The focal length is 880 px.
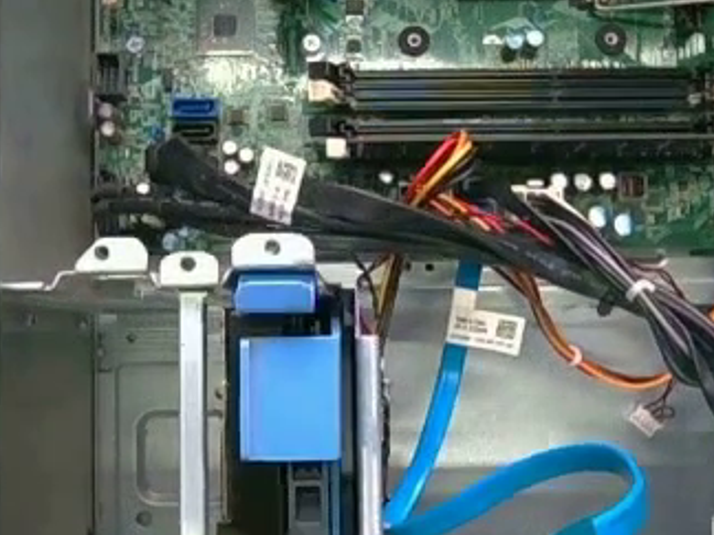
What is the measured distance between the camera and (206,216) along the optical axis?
271mm

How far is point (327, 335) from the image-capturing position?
189mm

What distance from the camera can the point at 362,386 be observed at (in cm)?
19.4

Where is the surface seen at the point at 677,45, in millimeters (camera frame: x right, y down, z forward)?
(122, -85, 336)

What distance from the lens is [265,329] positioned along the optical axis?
0.188 m

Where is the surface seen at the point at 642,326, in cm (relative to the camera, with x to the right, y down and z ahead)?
(11.1, 2.3, 34.0)

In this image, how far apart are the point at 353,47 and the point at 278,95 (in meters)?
0.034

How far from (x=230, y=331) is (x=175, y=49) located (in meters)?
0.176

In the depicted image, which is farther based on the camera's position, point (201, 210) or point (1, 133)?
point (201, 210)

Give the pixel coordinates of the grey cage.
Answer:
(139, 423)

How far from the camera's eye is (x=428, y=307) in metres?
0.338

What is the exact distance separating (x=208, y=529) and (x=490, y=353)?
0.177 metres

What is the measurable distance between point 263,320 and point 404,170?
14.9 centimetres

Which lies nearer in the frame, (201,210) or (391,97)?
(201,210)

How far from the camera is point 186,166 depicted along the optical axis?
0.893 feet

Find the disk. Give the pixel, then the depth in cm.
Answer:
[289, 406], 18.4 cm

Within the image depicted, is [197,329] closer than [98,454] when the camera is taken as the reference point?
Yes

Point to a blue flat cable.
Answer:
[532, 481]

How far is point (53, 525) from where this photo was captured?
0.894 ft

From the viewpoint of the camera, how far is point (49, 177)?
0.259 metres
